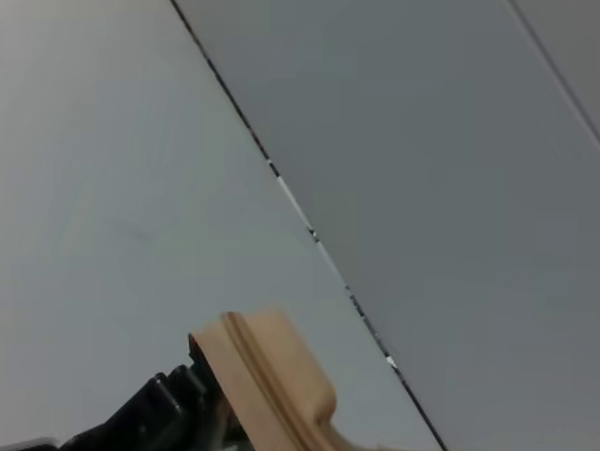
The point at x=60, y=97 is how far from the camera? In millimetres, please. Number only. 838
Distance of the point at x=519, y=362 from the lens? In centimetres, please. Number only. 75.4
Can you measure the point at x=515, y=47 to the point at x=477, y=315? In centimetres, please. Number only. 26.8
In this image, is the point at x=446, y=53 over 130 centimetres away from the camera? nope
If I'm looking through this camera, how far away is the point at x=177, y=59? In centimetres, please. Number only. 88.4
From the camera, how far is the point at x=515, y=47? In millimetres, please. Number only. 593
